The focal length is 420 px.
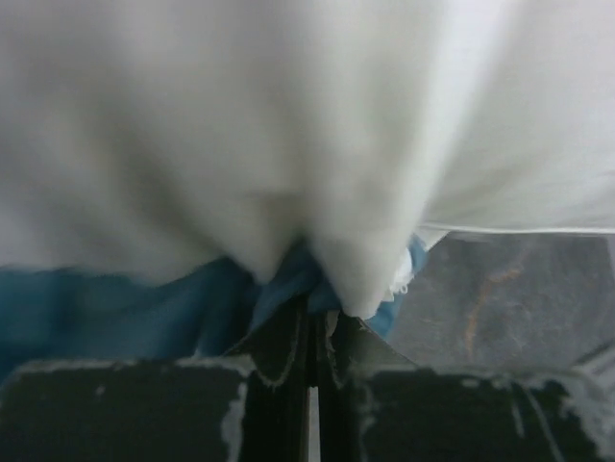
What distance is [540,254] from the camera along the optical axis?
17.94 inches

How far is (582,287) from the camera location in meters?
0.499

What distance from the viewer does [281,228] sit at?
0.500ft

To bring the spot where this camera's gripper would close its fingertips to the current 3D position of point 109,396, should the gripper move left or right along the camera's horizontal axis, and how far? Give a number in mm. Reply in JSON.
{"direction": "left", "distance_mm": 18}

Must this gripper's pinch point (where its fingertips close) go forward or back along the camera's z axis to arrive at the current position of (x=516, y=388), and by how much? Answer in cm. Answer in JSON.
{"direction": "back", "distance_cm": 11.7}

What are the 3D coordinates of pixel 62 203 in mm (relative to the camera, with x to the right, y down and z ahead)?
(-104, -12, 179)

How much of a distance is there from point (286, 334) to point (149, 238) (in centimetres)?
10.3

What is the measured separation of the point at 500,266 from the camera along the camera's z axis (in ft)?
1.348

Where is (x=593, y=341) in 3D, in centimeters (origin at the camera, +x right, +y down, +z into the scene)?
(35.1, 13.5, 49.5)

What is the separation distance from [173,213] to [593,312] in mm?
544

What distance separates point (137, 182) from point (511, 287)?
37.8 centimetres

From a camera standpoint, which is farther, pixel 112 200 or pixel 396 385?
pixel 112 200

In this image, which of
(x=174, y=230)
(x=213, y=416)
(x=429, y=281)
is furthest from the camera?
(x=429, y=281)

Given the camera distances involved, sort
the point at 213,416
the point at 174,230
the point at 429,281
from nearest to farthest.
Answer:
the point at 213,416 → the point at 174,230 → the point at 429,281

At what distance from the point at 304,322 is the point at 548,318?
442 millimetres

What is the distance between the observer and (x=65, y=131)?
177 millimetres

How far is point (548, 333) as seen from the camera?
0.441 m

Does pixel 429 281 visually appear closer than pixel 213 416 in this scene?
No

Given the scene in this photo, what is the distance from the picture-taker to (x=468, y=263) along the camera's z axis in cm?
38.3

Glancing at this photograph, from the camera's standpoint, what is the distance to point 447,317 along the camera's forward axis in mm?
357

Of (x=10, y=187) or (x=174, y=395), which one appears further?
(x=10, y=187)

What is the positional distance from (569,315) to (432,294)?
23.6 centimetres

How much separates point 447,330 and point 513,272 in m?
0.122

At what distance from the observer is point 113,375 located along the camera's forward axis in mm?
34

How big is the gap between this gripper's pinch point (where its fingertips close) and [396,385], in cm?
11.7

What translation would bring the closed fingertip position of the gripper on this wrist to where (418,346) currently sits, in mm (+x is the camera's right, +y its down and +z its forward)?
(87, 75, 184)

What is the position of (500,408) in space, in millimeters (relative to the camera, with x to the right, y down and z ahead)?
(15, 14, 31)
